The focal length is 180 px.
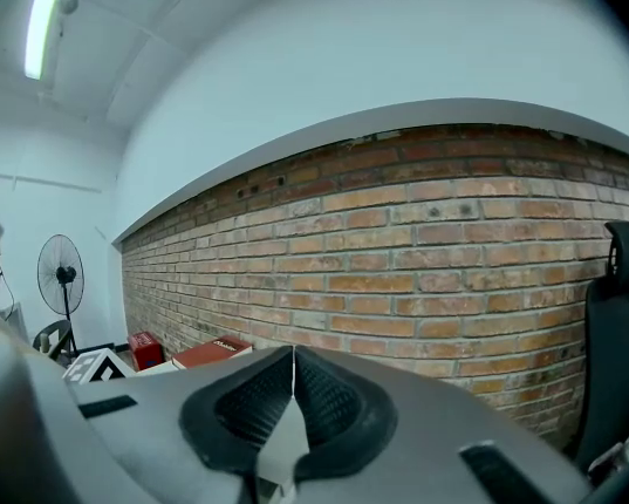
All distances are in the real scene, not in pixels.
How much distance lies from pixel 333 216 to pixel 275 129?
28.7cm

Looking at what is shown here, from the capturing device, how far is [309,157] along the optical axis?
52.9 cm

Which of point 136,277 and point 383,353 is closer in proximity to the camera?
point 383,353

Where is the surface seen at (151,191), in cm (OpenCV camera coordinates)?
(-92.1, -35.4, 74.5)

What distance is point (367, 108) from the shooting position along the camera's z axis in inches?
12.87

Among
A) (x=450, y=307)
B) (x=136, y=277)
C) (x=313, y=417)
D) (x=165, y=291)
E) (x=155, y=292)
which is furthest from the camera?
(x=136, y=277)

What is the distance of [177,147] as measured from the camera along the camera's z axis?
0.642 metres

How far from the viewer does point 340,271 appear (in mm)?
481

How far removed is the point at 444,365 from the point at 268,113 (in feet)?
2.740

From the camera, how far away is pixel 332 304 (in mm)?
485

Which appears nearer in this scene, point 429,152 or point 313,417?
point 313,417

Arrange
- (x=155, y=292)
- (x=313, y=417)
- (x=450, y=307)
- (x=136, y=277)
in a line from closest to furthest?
(x=313, y=417), (x=450, y=307), (x=155, y=292), (x=136, y=277)

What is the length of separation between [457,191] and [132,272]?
2.304 m

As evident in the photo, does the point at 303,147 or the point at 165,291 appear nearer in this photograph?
the point at 303,147

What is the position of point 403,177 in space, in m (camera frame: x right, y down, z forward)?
(0.235, -0.194, 0.425)

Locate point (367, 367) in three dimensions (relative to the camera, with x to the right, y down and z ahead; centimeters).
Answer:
(2.7, 5.7, 7.8)

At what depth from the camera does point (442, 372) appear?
1.172 feet

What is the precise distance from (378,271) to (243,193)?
21.73 inches

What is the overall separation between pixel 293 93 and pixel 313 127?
15.0 cm

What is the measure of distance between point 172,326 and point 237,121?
44.74 inches

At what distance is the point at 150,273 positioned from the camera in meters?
0.993

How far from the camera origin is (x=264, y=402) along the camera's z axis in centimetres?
7.1

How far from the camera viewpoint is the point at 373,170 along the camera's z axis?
0.456 metres
